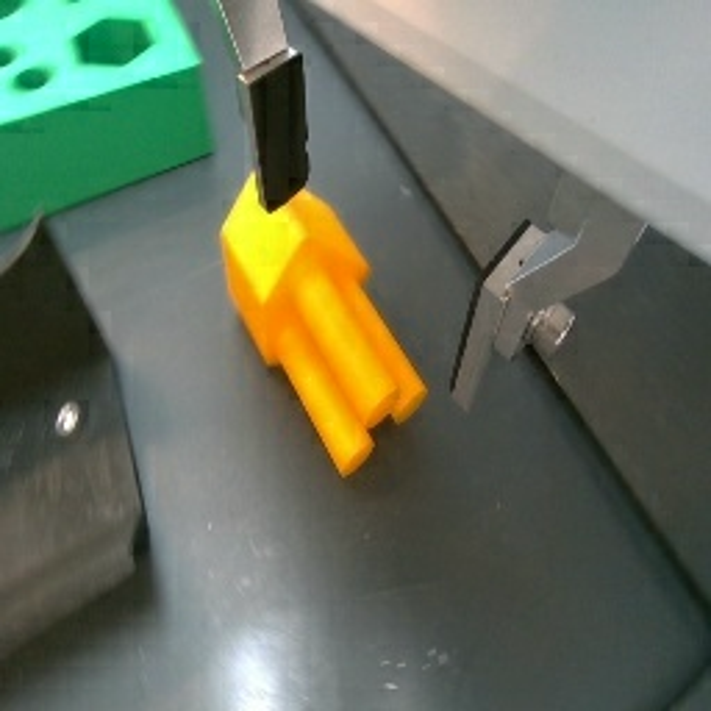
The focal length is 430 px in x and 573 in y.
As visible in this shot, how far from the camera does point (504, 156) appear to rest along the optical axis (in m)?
0.26

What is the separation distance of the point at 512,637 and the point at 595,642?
0.04 meters

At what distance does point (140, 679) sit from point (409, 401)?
5.43 inches

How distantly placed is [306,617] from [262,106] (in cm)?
14.6

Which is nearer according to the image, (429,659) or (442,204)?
(429,659)

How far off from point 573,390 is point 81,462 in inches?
9.43

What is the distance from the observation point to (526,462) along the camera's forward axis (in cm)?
21.4

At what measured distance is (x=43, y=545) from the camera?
0.18m

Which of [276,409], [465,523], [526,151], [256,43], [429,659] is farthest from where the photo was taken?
[526,151]

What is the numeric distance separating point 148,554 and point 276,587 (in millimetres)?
57

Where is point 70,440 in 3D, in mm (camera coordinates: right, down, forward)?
(-130, 30, 201)

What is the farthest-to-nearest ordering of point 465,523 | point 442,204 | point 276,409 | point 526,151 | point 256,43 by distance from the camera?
1. point 442,204
2. point 526,151
3. point 276,409
4. point 465,523
5. point 256,43

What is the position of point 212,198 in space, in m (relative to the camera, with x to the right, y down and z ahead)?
(-0.090, -0.079, 0.290)

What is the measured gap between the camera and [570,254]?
0.09 metres

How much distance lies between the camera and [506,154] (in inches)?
10.08

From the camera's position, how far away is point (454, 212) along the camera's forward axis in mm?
276

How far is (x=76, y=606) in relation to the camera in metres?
0.18

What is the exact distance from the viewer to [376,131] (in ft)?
1.08

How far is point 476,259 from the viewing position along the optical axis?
0.26m

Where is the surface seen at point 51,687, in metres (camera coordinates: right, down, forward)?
(-0.113, 0.095, 0.165)

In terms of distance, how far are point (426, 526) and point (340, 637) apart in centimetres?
5.3

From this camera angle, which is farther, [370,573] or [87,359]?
[87,359]
